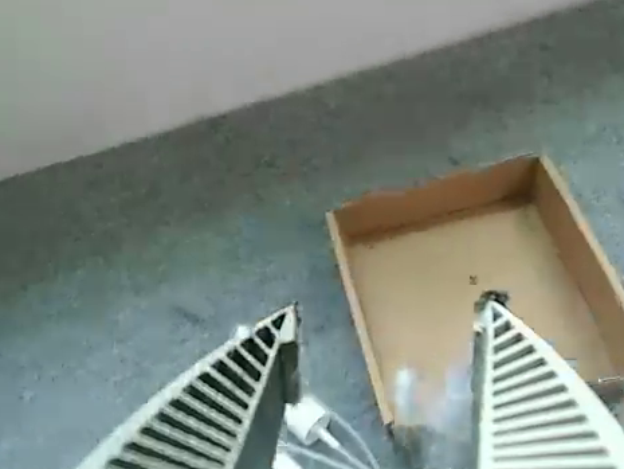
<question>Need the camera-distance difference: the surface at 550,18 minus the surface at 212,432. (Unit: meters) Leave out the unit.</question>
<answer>0.441</answer>
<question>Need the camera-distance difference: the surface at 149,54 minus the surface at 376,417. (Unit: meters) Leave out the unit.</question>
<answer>0.106</answer>
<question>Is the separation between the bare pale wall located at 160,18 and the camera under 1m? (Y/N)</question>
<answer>Y.</answer>
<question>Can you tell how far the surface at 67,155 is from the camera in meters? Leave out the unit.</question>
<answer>0.536</answer>
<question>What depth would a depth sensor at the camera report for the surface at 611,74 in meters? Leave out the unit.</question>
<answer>0.491</answer>
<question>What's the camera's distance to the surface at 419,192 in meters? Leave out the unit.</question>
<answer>0.418</answer>
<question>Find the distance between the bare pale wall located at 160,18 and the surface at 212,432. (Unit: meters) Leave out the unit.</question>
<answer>0.420</answer>
